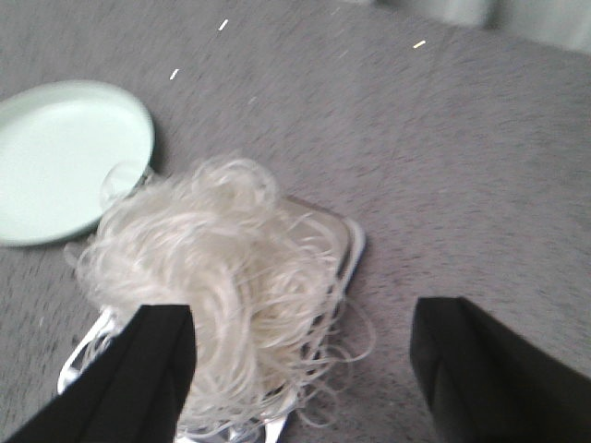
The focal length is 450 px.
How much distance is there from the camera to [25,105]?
0.453 m

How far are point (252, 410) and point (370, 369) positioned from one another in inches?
4.15

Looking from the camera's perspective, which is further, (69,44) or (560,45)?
(69,44)

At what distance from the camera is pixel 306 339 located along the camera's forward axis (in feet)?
0.925

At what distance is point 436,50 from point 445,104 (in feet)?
0.267

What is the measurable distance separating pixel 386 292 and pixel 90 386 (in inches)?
11.76

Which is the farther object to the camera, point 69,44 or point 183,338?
point 69,44

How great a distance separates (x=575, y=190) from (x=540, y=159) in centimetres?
4.0

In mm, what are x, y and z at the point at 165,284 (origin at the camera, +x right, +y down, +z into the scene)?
(-66, 38, 237)

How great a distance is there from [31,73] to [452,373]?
1.829 ft

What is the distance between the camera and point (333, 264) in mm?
325

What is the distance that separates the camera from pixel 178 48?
1.690 feet

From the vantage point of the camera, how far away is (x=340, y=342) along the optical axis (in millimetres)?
334

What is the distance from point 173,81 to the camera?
485mm

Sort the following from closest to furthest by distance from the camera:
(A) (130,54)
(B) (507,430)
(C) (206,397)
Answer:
(B) (507,430) → (C) (206,397) → (A) (130,54)

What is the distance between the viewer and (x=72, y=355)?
321 millimetres

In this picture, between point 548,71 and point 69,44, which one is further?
point 69,44

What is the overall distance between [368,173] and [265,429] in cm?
22.9

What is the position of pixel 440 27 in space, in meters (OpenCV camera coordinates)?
(0.166, -0.207, 0.517)

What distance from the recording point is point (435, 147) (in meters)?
0.426

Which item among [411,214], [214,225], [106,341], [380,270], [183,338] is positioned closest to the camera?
[183,338]

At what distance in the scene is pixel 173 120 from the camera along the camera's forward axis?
0.455 meters

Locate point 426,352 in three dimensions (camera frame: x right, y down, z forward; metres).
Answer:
(0.028, 0.029, 0.095)
